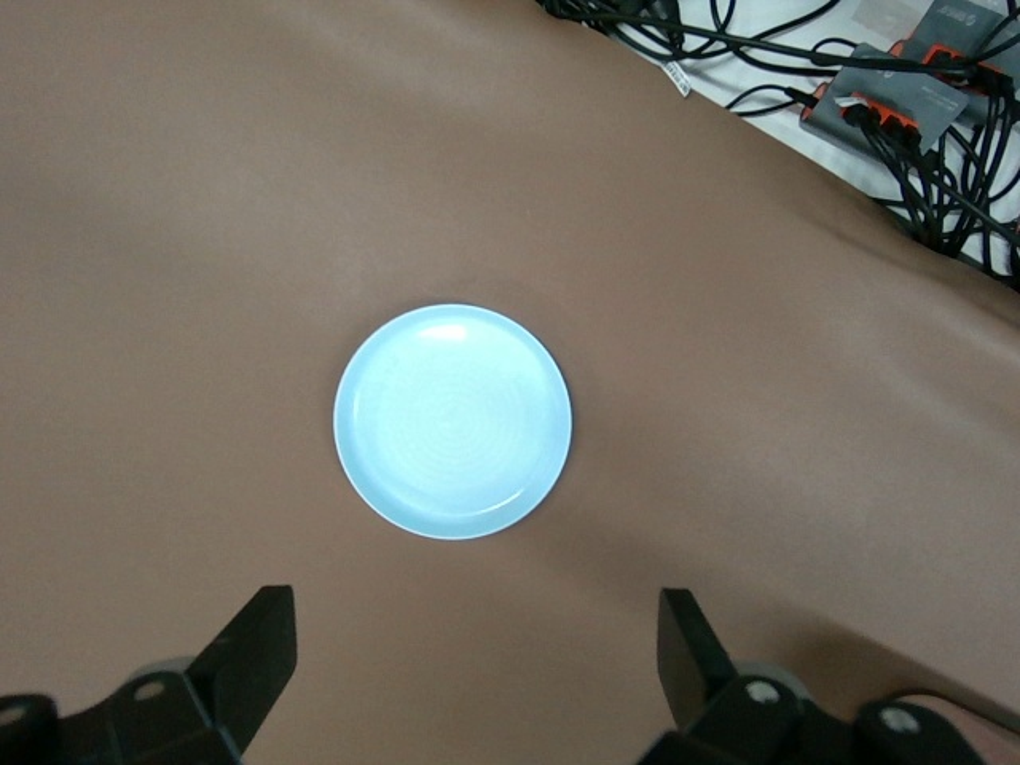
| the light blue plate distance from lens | 50 centimetres |
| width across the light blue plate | 19 centimetres |
